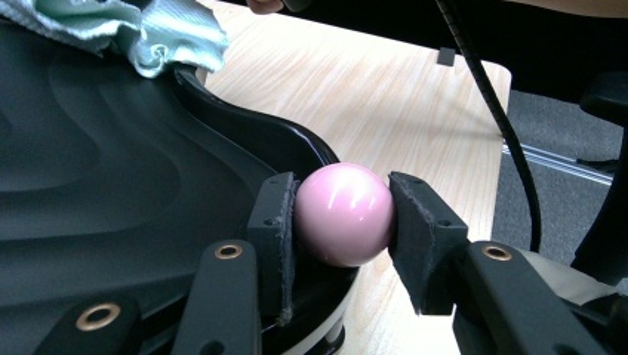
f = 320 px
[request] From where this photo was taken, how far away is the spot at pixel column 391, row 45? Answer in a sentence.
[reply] The camera's distance to the spot at pixel column 391, row 45 comes out to 0.46 m.
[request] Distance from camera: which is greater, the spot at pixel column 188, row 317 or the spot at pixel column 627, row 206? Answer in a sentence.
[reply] Of the spot at pixel column 188, row 317 and the spot at pixel column 627, row 206, the one sitting further away is the spot at pixel column 627, row 206.
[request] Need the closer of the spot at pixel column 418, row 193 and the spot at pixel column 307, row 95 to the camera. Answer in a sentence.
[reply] Of the two, the spot at pixel column 418, row 193 and the spot at pixel column 307, row 95, the one nearest the camera is the spot at pixel column 418, row 193.
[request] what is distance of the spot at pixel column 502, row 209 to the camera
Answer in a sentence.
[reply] From the lens, the spot at pixel column 502, row 209 is about 1.06 m away.
